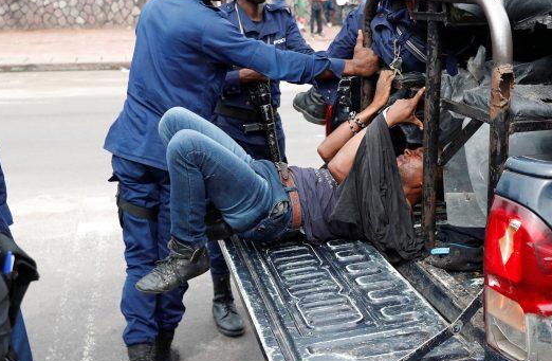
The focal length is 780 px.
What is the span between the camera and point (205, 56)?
3.70 m

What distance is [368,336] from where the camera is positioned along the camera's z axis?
103 inches

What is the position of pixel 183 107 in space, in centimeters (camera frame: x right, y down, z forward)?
(-43, -34, 364)

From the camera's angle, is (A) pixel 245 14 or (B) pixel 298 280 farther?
(A) pixel 245 14

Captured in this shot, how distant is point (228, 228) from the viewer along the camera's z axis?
11.7ft

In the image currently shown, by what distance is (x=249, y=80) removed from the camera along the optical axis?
433cm

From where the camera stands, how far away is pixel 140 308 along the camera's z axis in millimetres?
3664

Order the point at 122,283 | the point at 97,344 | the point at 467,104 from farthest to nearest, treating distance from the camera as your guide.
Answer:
the point at 122,283, the point at 97,344, the point at 467,104

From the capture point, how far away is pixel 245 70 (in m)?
4.29

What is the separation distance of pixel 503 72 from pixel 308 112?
7.77 ft

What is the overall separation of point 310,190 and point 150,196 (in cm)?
76

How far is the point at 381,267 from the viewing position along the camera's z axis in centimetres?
319

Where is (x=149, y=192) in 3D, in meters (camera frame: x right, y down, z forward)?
(-0.59, 0.05, 3.68)

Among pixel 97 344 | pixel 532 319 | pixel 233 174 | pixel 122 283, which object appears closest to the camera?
pixel 532 319

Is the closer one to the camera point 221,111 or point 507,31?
point 507,31

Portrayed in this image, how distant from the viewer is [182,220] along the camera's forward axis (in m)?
3.39

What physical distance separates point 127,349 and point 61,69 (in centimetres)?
1307

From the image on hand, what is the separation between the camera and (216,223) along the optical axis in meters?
3.56

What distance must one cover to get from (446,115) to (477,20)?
22.1 inches

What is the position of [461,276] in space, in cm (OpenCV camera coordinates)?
(71, 37, 296)

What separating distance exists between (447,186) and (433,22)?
0.67 meters

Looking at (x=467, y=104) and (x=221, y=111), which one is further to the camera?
(x=221, y=111)

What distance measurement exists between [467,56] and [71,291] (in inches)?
111
